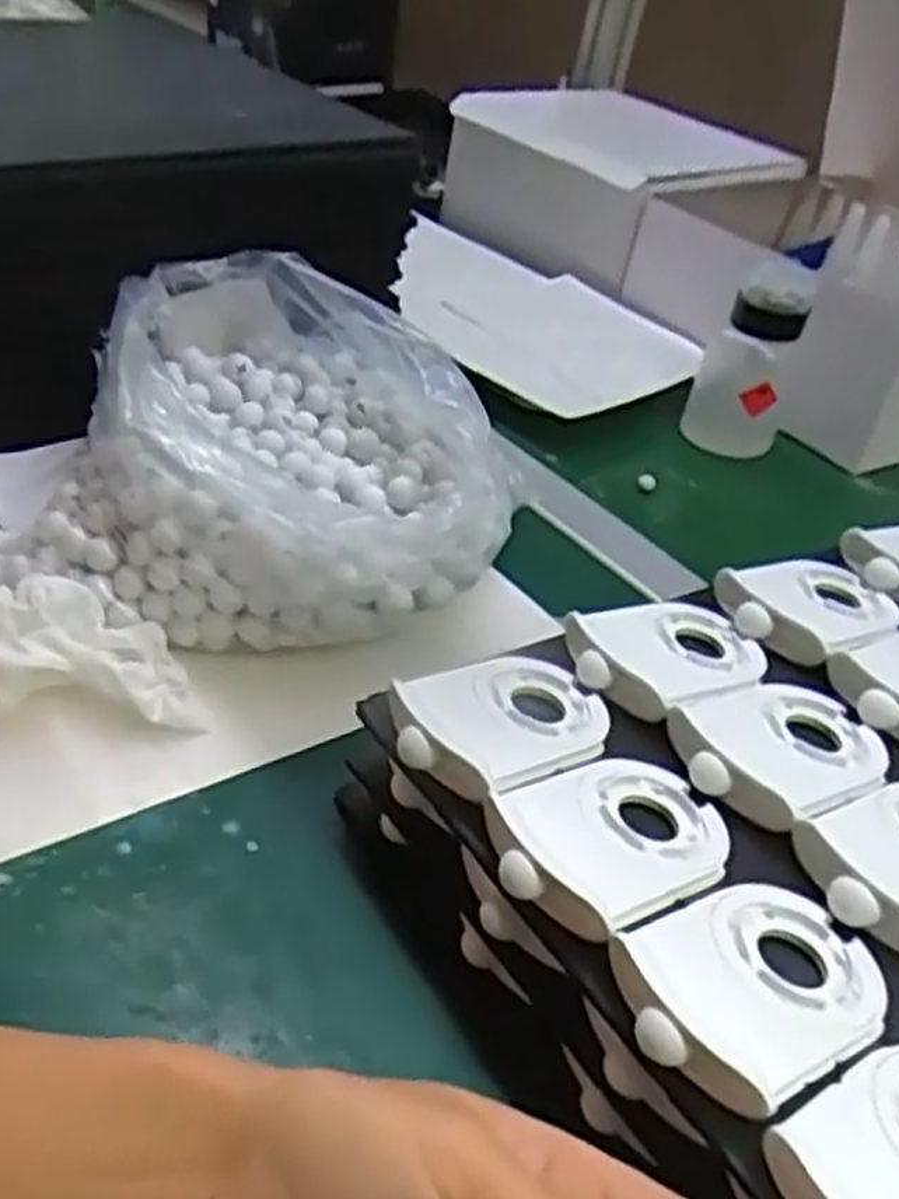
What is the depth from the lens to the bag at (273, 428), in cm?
54.4
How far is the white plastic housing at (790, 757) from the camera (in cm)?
39.8
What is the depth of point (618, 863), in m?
0.35
